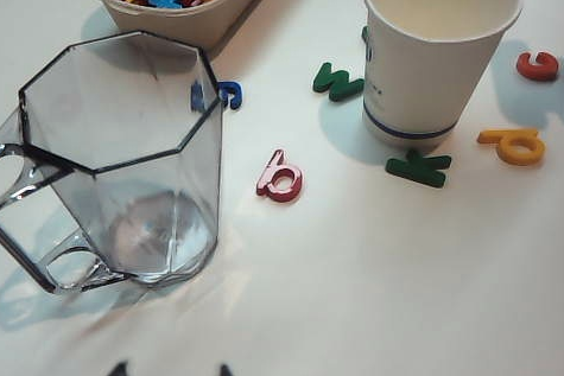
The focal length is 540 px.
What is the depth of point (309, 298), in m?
0.261
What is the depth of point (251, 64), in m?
0.374
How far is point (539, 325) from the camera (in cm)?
24.4
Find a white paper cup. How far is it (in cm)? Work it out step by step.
Position in the image: (442, 10)
Edges: (368, 15), (478, 79)
Size in the image = sqrt((478 - 368)**2 + (79 - 15)**2) = 127 px
Actual size ~ 6.4 cm
Distance = focal length * actual size / size in the image = 540 * 6.4 / 127 = 27.2 cm
